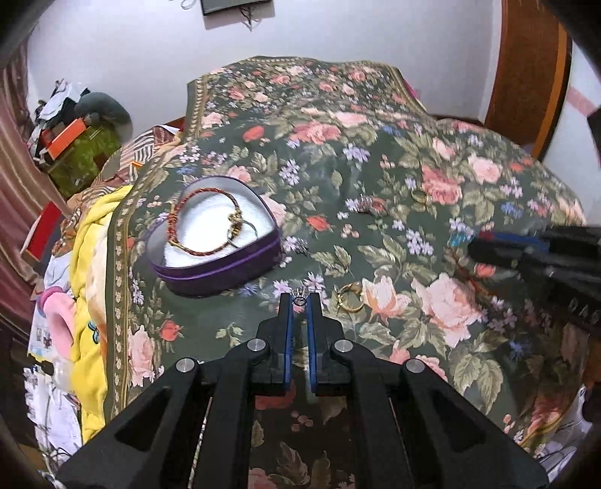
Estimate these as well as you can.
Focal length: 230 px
Input: dist pixel (x=266, y=162) to the purple heart-shaped box seen at (x=218, y=269)? Roughly is fine.
Output: roughly 0.15 m
Input: Pixel (x=266, y=162) — depth? Roughly is fine.
Output: 0.24 m or so.
Input: The purple heart-shaped box seen at (x=218, y=269) is how far from the camera? Roughly is fine.
Output: About 0.14 m.
